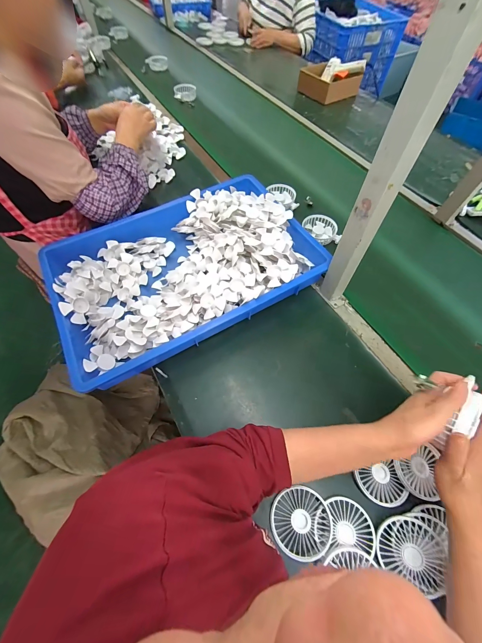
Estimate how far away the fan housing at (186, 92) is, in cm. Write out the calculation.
Endpoints: (173, 93), (196, 93)
Actual span ~ 9.3 cm
Span in pixels = 196 - 173 = 23 px
Focal length ~ 260 px
Distance = focal length * actual span / span in pixels = 260 * 9.3 / 23 = 105.1 cm
